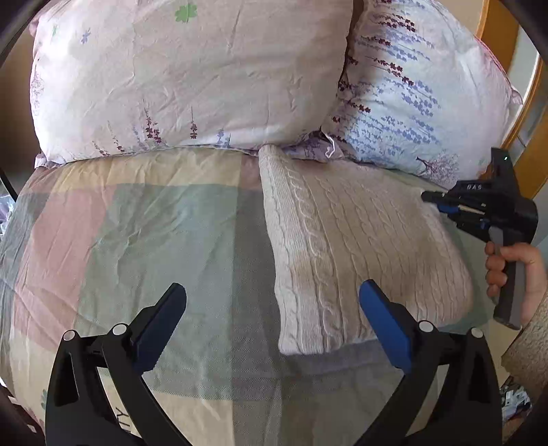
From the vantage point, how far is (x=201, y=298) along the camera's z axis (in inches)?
6.03

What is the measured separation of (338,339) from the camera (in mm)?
113

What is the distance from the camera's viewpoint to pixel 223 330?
0.142m

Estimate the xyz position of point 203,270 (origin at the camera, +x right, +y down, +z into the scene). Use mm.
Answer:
(-57, 35, 167)

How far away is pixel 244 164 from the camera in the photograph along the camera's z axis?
0.253 m

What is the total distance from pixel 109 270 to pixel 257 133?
21.4cm

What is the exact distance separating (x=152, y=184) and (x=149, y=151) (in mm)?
63

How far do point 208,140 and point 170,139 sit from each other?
48 mm

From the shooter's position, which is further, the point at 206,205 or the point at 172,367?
the point at 206,205

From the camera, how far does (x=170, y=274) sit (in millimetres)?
159

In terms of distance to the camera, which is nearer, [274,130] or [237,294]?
[237,294]

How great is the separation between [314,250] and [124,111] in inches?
9.65

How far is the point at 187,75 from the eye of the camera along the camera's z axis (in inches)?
6.00

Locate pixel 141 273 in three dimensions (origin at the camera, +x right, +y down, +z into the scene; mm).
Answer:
(-113, 39, 153)

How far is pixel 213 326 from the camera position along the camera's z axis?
0.467ft

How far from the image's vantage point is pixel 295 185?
16.8 cm

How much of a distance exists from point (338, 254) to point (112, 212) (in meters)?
0.224

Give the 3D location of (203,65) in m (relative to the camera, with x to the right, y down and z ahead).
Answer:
(-0.065, -0.154, 0.147)

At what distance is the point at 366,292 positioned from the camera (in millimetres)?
96

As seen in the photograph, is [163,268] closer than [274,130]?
Yes

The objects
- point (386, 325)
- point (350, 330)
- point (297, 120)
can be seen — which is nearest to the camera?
point (386, 325)

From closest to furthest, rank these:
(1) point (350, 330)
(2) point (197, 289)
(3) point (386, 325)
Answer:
(3) point (386, 325) < (1) point (350, 330) < (2) point (197, 289)

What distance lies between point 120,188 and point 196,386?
0.730 feet
